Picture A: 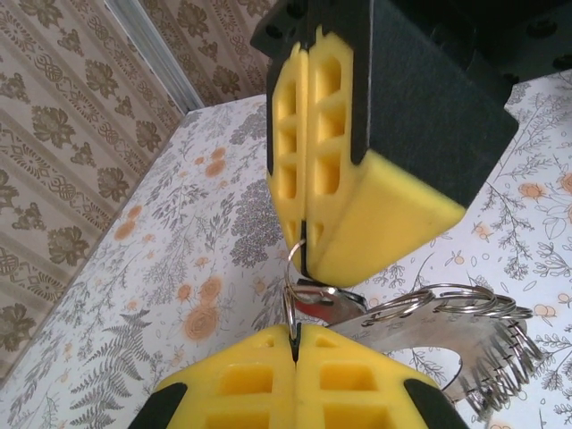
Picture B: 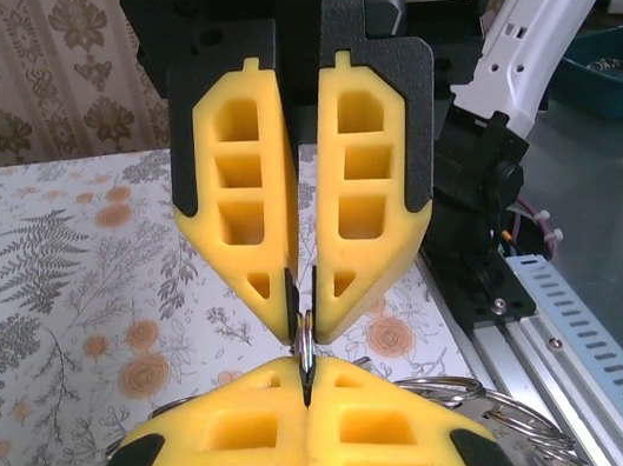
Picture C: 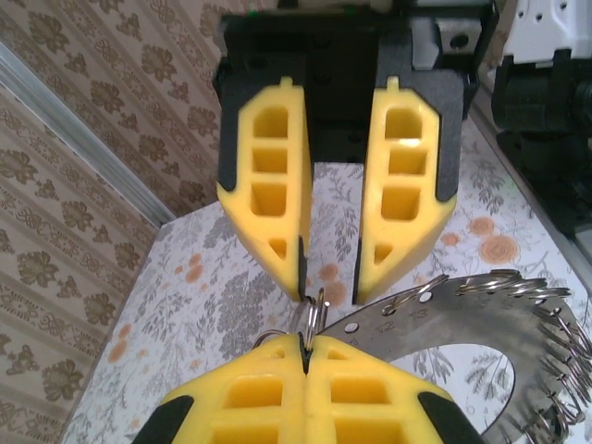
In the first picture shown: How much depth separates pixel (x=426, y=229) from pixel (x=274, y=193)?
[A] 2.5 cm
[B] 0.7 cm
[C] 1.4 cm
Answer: [A]
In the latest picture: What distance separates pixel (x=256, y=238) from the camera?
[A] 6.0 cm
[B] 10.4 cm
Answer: [B]
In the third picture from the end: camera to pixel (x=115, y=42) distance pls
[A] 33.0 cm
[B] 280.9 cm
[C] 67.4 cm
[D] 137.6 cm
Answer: [C]
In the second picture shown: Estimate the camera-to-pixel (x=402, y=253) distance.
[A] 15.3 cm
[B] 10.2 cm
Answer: [B]
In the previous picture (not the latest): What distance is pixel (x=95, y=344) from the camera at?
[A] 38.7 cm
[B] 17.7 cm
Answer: [A]
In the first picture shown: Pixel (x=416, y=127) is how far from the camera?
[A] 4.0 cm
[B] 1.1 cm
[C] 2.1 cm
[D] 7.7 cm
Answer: [D]
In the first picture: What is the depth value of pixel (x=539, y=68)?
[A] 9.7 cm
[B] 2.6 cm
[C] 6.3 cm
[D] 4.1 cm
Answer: [A]
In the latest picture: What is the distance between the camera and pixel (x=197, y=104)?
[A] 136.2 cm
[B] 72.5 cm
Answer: [B]
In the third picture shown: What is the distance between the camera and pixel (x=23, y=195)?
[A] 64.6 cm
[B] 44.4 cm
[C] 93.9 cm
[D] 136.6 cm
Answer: [A]
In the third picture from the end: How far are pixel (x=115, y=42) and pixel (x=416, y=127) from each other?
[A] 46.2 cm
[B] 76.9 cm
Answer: [B]
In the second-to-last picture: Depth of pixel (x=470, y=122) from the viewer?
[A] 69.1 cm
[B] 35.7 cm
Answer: [B]
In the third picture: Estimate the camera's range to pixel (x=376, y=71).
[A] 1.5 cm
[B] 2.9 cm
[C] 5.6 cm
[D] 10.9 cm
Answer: [D]
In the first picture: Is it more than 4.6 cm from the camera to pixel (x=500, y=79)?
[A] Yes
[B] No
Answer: [A]
